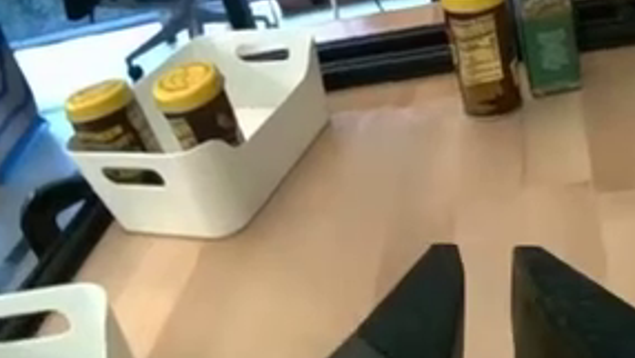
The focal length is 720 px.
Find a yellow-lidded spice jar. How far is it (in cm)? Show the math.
Position in the image: (194, 101)
Endpoints: (182, 66), (205, 140)
Size in the image = √((205 - 182)² + (140 - 66)²) = 77 px
Real size ≈ 5.6 cm
Distance = focal length · real size / size in the image = 720 · 5.6 / 77 = 52.4 cm
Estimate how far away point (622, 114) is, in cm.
54.1
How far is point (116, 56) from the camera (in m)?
3.24
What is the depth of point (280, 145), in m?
0.57
